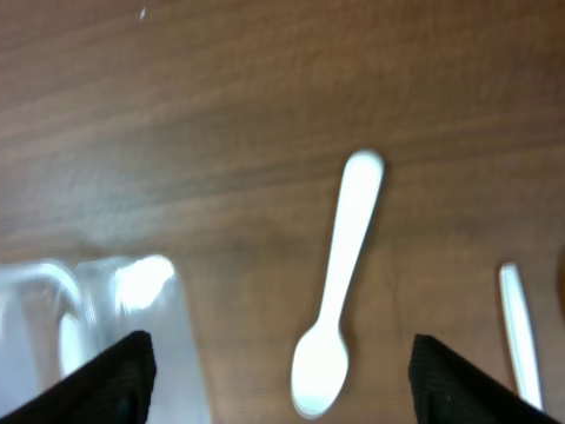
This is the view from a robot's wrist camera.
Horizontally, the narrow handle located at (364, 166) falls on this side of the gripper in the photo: right
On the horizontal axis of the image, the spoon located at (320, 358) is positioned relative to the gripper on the right.
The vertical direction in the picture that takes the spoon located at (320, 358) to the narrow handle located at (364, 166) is up.
